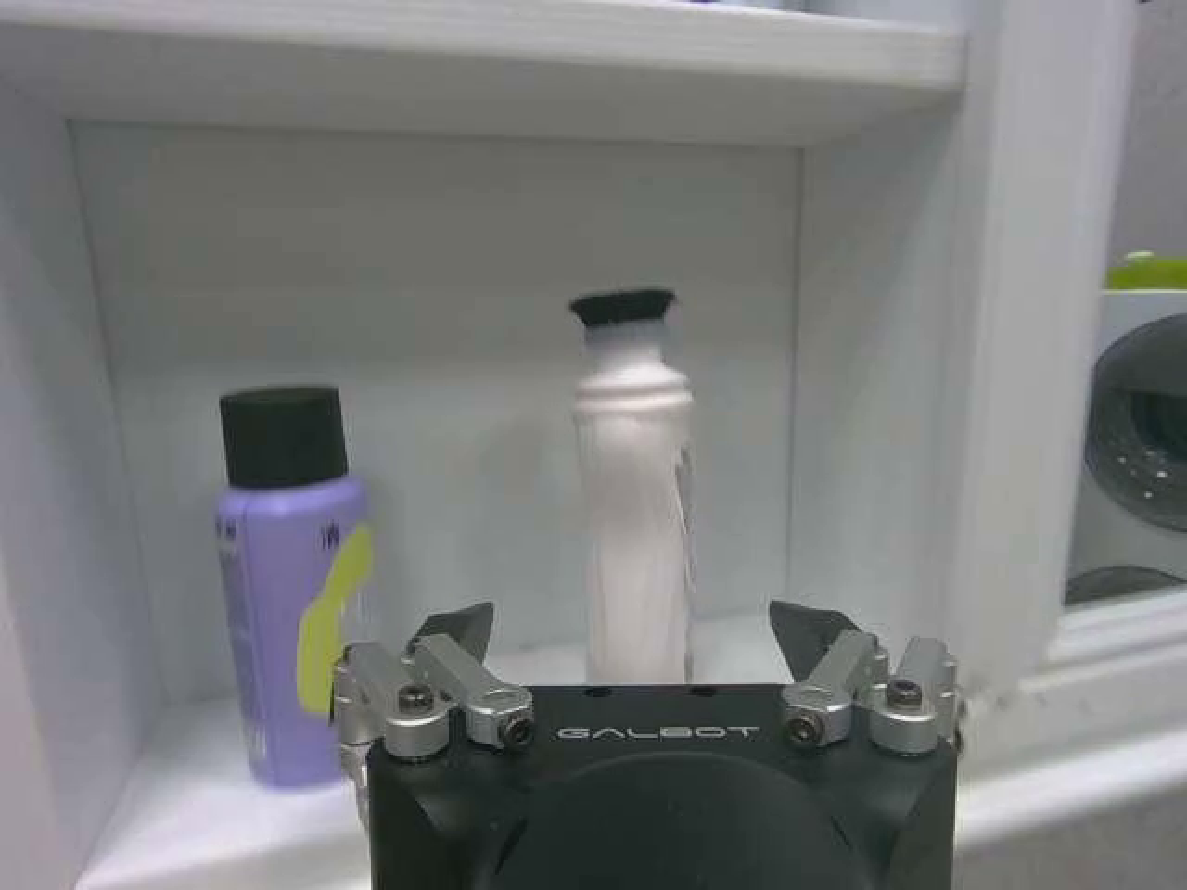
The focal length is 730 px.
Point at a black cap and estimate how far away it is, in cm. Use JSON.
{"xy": [282, 431], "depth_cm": 20.7}
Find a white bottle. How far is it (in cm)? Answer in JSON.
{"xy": [633, 408], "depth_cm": 22.2}
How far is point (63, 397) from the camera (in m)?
0.208
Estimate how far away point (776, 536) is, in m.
0.336
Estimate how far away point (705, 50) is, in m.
0.193
